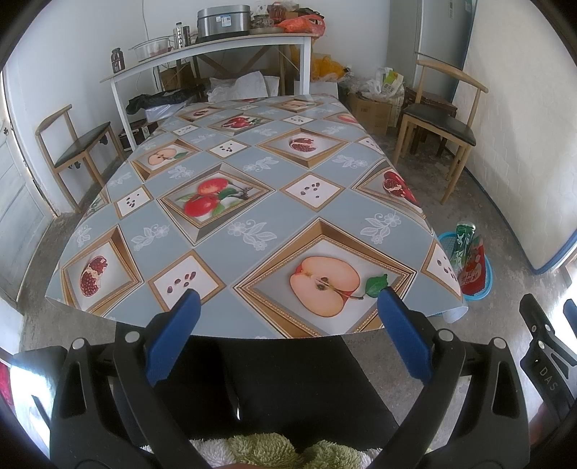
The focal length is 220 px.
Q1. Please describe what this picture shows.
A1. The picture shows a room with a long table covered by a fruit-patterned cloth, wooden chairs on either side, a cluttered table at the back, and black gripper parts in the foreground.

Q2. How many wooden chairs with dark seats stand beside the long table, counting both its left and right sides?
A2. Two chairs

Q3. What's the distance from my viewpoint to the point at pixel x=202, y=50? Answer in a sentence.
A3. It's 73.0 centimeters away.

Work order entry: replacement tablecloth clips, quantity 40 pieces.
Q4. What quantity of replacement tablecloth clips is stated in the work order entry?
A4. 40 pieces

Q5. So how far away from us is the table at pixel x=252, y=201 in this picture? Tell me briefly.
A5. Maybe 29.3 centimeters.

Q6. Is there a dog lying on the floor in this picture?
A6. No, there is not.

